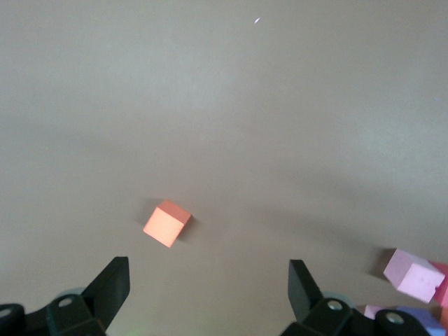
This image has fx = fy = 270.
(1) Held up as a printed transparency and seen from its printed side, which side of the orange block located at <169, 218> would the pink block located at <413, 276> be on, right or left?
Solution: Right
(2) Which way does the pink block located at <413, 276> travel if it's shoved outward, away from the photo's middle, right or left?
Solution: Right
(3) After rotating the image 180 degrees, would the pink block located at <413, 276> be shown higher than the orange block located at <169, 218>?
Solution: Yes
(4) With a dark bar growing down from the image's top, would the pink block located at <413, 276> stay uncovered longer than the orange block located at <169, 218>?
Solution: Yes
